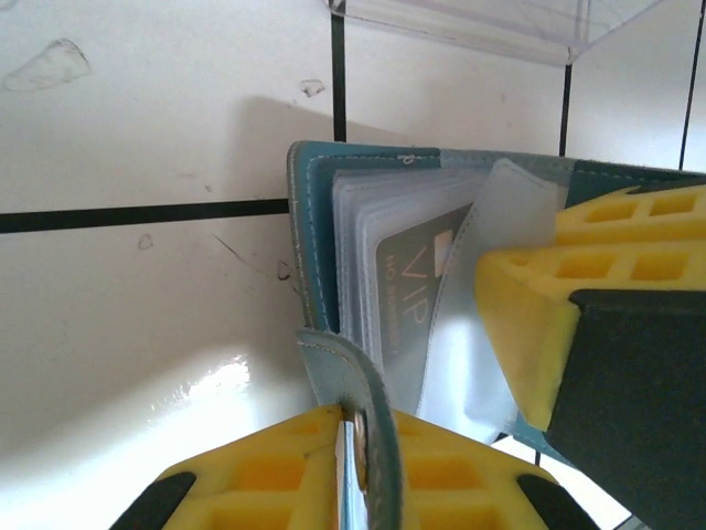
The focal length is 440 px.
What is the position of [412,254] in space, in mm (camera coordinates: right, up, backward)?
(14, 3, -99)

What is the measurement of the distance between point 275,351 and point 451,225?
58 mm

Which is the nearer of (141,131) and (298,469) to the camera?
(298,469)

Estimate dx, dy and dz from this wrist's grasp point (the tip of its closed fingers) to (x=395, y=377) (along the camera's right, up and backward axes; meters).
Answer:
(0.009, 0.009, -0.009)

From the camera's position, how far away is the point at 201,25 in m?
0.097

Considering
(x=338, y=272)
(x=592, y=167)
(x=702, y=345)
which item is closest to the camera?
(x=702, y=345)

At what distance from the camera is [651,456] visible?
72 millimetres

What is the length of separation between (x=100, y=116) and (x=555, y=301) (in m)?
0.096

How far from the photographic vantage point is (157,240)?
100mm

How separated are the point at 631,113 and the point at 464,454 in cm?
18.7

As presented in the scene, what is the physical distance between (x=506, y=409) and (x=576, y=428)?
0.052 metres

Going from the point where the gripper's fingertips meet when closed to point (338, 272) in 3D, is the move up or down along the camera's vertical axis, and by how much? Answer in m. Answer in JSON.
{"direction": "up", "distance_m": 0.033}

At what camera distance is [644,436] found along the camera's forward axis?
0.236 ft

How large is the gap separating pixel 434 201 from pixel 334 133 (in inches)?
1.39

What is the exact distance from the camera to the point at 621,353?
0.070 meters

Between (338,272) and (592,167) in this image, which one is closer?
(338,272)

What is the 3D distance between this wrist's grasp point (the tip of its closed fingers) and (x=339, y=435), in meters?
0.018

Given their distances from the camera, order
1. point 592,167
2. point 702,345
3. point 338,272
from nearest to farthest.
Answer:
point 702,345 < point 338,272 < point 592,167

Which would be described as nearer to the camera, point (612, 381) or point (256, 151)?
point (612, 381)

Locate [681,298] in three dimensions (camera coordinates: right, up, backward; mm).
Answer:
(49, -5, -64)

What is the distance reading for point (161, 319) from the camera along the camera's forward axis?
103 millimetres

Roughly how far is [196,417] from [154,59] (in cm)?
8.6

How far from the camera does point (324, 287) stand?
9.5 centimetres

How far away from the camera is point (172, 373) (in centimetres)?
10.7

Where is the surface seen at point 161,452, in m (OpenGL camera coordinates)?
(-0.047, -0.046, -0.109)

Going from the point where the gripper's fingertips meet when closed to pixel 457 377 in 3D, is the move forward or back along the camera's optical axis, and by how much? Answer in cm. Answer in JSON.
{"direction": "forward", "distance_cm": 2.4}

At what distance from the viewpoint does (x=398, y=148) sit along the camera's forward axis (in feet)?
0.351
